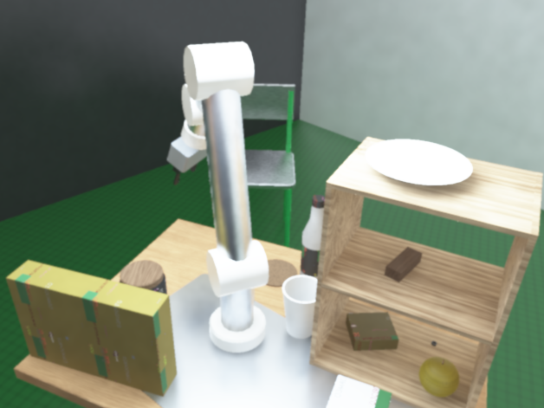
**Question:** Give me the range from the camera to the surface at column 392, row 317.
**Answer:** 1047 millimeters.

**Question:** the box seen at column 372, row 331 further from lens than the plate seen at column 418, row 162
Return a boolean.
**Answer:** True

**Question:** I'd like the distance from the camera to the block seen at column 403, row 264.
**Answer:** 854 millimeters.

